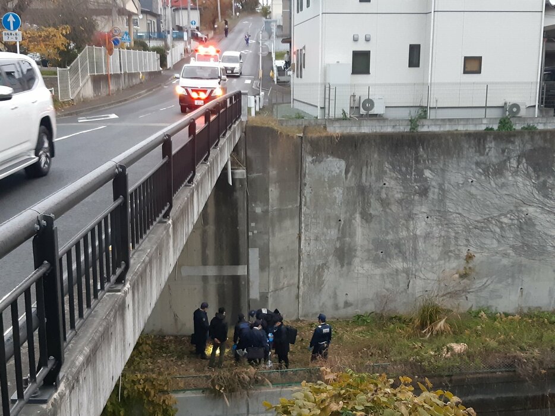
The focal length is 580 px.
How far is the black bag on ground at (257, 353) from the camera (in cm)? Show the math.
Opposite edges: (246, 353), (265, 353)
Actual span: about 38.1 cm
Span in the image = 265 - 246 = 19 px
Depth = focal length * actual span / span in the image = 580 * 38.1 / 19 = 1163.1 cm
